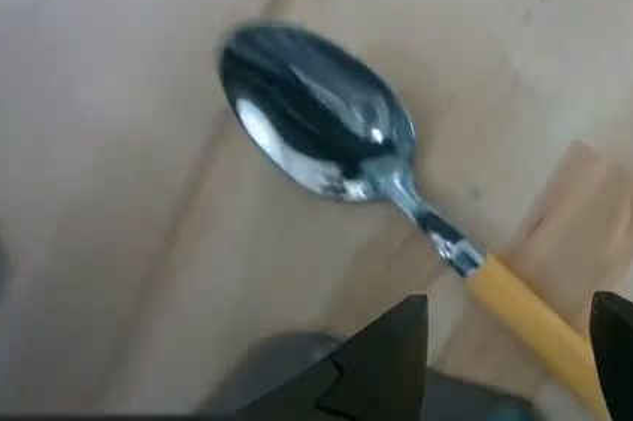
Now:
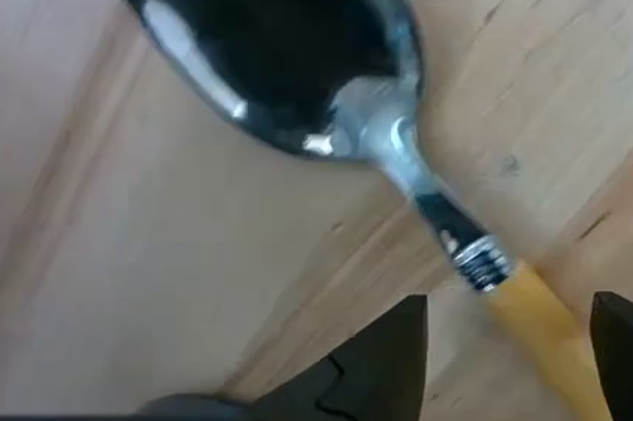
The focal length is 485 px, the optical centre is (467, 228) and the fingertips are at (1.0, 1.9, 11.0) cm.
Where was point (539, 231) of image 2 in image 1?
[499, 233]
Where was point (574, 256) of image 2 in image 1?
[526, 248]
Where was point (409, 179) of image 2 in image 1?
[410, 208]
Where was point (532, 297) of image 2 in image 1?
[500, 275]
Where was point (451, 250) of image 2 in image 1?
[442, 250]
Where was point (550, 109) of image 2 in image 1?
[496, 153]
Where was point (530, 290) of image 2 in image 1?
[498, 271]
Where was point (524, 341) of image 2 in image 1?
[499, 311]
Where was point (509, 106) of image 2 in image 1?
[470, 155]
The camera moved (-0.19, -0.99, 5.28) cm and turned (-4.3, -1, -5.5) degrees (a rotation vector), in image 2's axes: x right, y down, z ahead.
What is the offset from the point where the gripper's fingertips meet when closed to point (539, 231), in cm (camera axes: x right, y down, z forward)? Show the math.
In image 1: (499, 233)
Lens distortion: small
With the camera's turn undone = (499, 233) rotated by (4.3, 1, 5.5) degrees = (509, 200)
Parallax in y = 200 - 231 = -31 px
Pixels from centre = 200 - 228 = -28 px
Depth = (focal length * move down - pixels from centre * move ahead) / parallax = (485 * (-0.99) - (-28) * 5.28) / (-31) = (-480.15 - (-147.84)) / (-31) = -332.31 / (-31) = 10.7 cm
Right of the camera = (x - centre x) * depth / focal length = (539 - 467) * 10.7 / 485 = 1.6 cm
Down from the camera = (y - centre y) * depth / focal length = (231 - 228) * 10.7 / 485 = 0.1 cm
Offset = (right, down, depth) - fingertips = (1.6, 0.1, 10.7) - (1.0, 1.9, 11.0) = (0.6, -1.8, -0.3) cm
Would the fingertips close on that exact spot? no
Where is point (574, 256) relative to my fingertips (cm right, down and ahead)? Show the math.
In image 1: (526, 248)
Lens distortion: small
With the camera's turn undone = (526, 248) rotated by (4.3, 1, 5.5) degrees = (534, 218)
Parallax in x = 534 - 574 = -40 px
Pixels from centre = 534 - 467 = 67 px
Depth = (focal length * move right - pixels from centre * move ahead) / parallax = (485 * (-0.19) - 67 * 5.28) / (-40) = (-92.15 - 353.76) / (-40) = -445.91 / (-40) = 11.1 cm
Right of the camera = (x - centre x) * depth / focal length = (574 - 467) * 11.1 / 485 = 2.4 cm
Down from the camera = (y - centre y) * depth / focal length = (256 - 228) * 11.1 / 485 = 0.6 cm
Offset = (right, down, depth) - fingertips = (2.4, 0.6, 11.1) - (1.0, 1.9, 11.0) = (1.4, -1.3, 0.1) cm
Would the fingertips close on that exact spot? maybe
